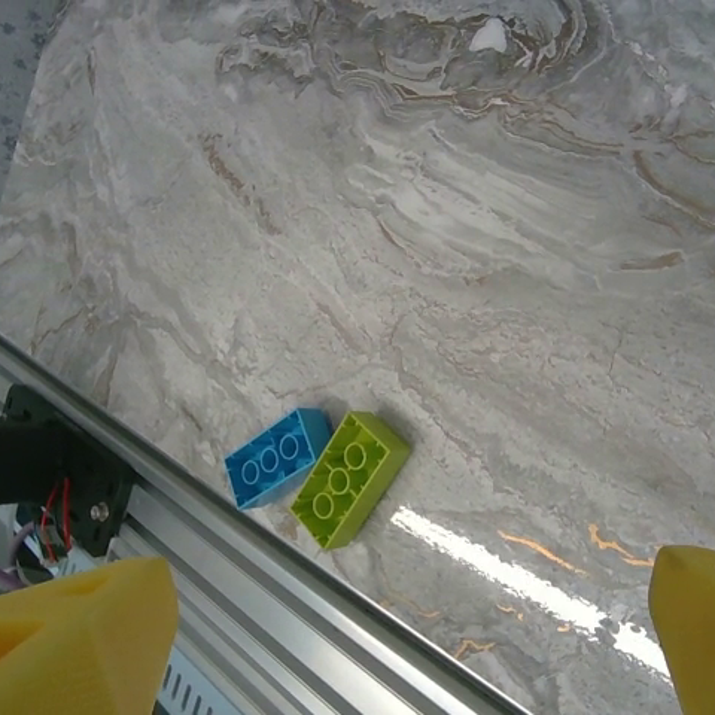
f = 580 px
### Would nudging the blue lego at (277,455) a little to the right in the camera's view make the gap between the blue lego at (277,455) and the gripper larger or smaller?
Smaller

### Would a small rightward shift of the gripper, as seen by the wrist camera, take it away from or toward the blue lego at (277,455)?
Away from

